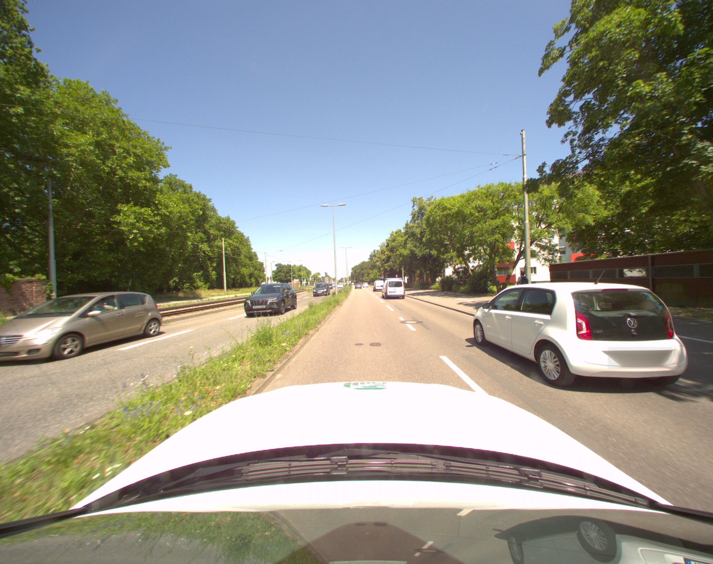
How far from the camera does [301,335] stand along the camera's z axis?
23.2ft

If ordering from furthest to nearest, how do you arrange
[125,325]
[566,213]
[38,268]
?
[38,268] → [566,213] → [125,325]

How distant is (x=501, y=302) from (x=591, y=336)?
2206 millimetres

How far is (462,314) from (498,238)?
8.46 meters

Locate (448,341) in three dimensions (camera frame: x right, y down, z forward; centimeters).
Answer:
(217, 150, 665)

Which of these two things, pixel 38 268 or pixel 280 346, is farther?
pixel 38 268

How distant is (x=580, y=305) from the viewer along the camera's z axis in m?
3.39

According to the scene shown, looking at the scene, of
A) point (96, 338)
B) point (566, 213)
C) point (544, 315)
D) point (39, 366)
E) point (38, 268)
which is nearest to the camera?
point (544, 315)

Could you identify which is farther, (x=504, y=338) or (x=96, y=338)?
(x=96, y=338)

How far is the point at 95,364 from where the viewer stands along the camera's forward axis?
5.58 metres

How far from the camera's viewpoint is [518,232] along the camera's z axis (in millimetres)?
17719

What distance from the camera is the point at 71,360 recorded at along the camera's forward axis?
20.0 ft

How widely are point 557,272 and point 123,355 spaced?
22315 millimetres

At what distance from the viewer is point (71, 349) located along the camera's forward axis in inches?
291

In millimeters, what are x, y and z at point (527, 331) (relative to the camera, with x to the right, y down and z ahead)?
(2738, 832, 4400)

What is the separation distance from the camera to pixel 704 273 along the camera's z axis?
33.0 ft

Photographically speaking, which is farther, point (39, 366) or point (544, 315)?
point (39, 366)

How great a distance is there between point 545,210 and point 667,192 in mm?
10496

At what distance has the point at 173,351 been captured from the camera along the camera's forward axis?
6.37 m

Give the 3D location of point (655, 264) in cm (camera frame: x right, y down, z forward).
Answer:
(1289, -68, 1170)

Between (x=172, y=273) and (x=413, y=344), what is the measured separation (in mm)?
41213

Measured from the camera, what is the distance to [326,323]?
33.0 ft

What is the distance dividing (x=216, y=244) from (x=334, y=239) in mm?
34918
